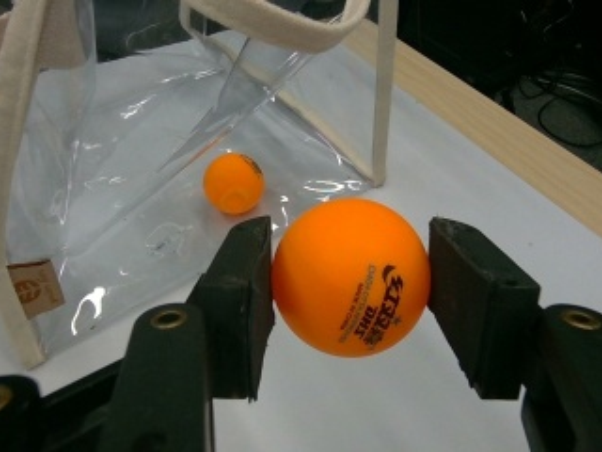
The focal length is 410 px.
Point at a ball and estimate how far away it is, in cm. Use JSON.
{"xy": [348, 268], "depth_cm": 7.9}
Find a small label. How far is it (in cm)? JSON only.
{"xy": [34, 277], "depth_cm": 19.5}
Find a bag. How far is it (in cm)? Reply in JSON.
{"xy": [83, 145], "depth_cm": 31.5}
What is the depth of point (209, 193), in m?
0.264
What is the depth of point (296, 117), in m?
0.357
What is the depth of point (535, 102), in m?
1.538
